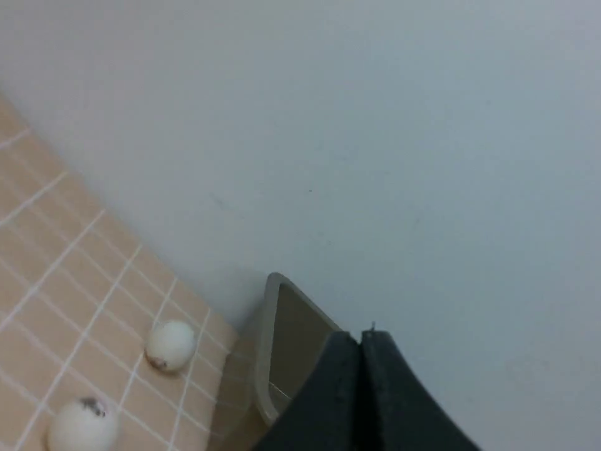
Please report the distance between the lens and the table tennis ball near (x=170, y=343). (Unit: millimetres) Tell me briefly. The range from the camera to the table tennis ball near (x=170, y=343) is 461 mm.
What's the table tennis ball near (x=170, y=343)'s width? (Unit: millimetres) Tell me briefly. The true width of the table tennis ball near (x=170, y=343) is 38 mm.
